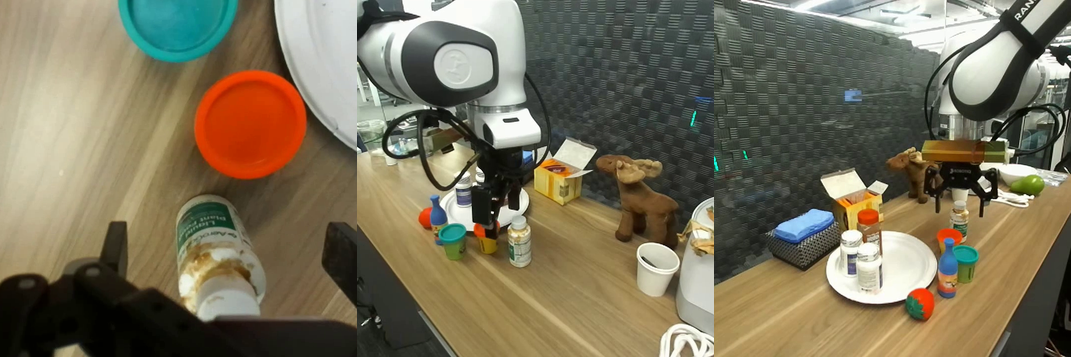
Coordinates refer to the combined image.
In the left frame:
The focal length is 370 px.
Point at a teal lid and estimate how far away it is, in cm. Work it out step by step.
Location: (178, 25)
Edge pixels: (126, 31), (228, 31)
Size in pixels = 228 - 126 = 102 px
Physical size ≈ 4.4 cm
Distance from the camera = focal length * physical size / size in pixels = 370 * 4.4 / 102 = 16.0 cm
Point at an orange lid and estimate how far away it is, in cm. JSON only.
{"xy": [250, 124], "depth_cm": 17.6}
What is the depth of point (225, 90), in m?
0.17
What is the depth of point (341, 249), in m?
0.15
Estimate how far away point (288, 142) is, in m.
0.17
